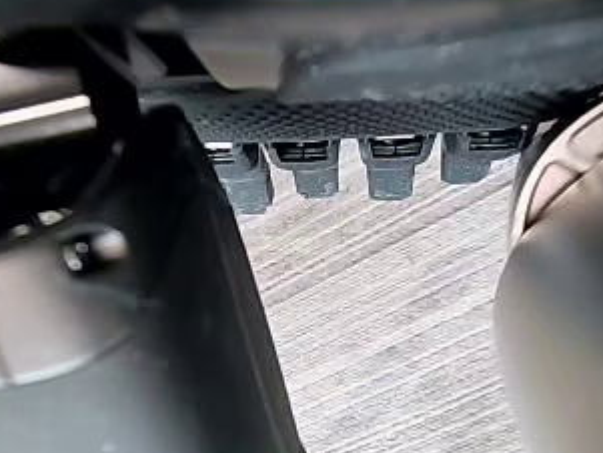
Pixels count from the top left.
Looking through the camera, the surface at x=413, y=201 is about 56.5 centimeters away.
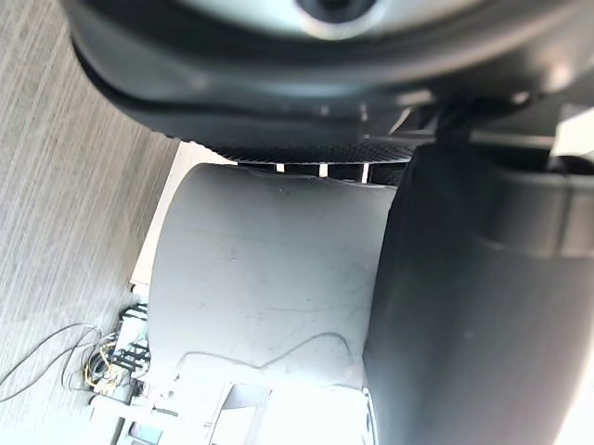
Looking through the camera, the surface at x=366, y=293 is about 6.3 centimeters away.
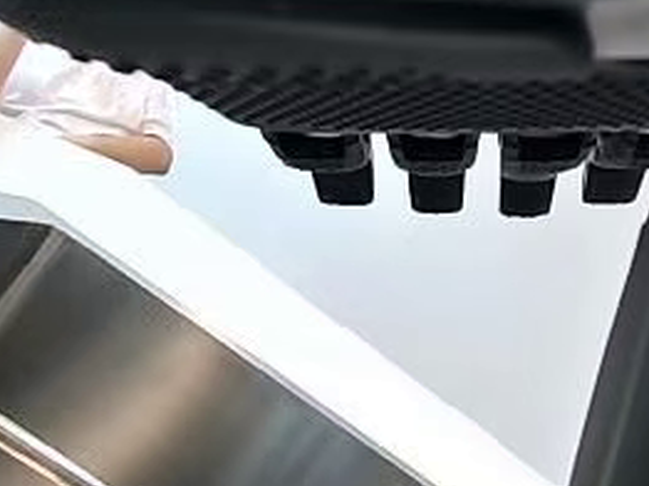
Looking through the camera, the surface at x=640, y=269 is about 6.2 centimeters away.
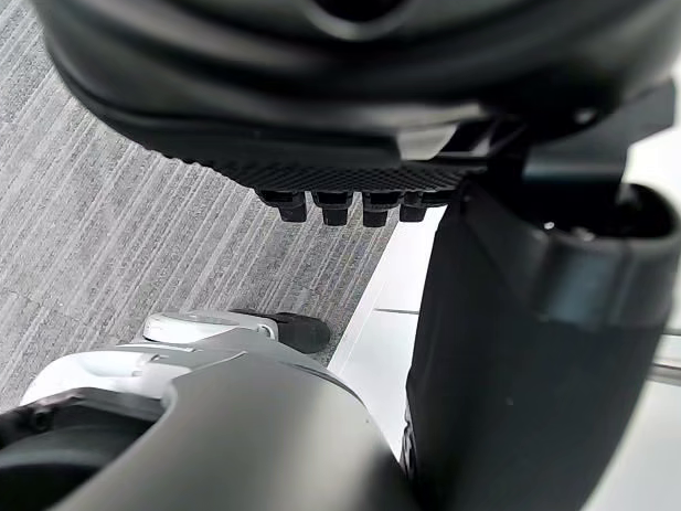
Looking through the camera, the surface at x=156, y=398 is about 6.9 centimeters away.
